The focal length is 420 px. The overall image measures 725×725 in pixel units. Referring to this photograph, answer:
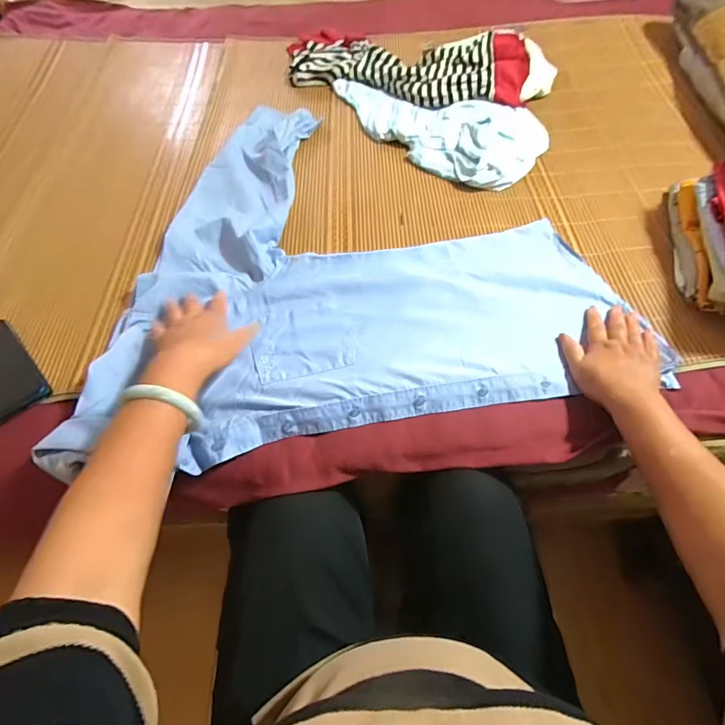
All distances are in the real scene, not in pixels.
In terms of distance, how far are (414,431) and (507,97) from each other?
2.348 feet

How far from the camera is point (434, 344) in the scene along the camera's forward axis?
54.7 centimetres

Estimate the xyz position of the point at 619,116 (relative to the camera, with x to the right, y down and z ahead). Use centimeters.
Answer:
(51.6, -49.3, 84.5)

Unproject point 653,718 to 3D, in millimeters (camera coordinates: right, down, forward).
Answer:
(490, 601, 711)

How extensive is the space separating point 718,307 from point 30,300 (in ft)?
3.128

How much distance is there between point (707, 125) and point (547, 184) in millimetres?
392

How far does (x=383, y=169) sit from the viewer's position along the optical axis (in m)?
0.761

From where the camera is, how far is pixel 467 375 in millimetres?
515

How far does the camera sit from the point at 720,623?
0.322 metres

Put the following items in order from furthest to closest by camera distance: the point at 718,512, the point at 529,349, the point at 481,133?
the point at 481,133 → the point at 529,349 → the point at 718,512

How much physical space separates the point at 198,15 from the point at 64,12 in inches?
12.88

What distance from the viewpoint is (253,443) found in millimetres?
492

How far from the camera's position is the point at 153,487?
0.350 meters

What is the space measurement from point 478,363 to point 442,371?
0.166 ft

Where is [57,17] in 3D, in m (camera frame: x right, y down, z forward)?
(-0.746, -0.842, 1.029)

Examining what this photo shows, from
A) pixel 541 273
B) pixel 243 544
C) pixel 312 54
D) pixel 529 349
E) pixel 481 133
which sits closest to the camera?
pixel 243 544

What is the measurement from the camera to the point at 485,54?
2.815 ft

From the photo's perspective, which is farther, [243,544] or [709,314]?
[709,314]

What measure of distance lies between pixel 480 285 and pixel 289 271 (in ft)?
0.898

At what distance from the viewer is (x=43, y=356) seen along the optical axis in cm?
54.5

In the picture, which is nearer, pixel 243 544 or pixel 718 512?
pixel 718 512

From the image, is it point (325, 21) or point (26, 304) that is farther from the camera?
point (325, 21)

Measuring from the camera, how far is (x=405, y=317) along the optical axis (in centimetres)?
57.0
